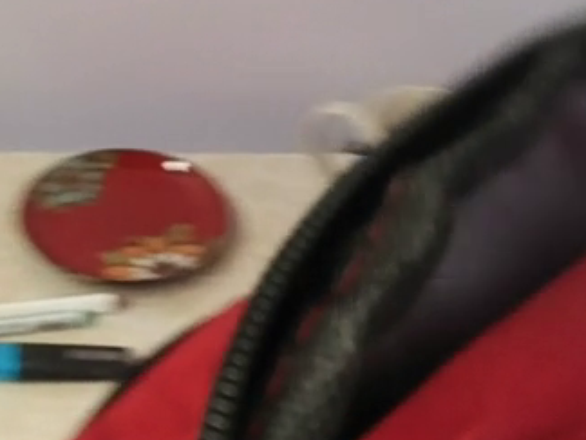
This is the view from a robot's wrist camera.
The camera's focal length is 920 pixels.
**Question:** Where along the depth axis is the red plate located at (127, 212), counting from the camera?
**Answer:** 0.697 m

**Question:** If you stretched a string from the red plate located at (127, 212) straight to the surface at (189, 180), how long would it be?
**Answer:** 0.060 m

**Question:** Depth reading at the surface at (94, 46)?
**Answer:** 0.756 m

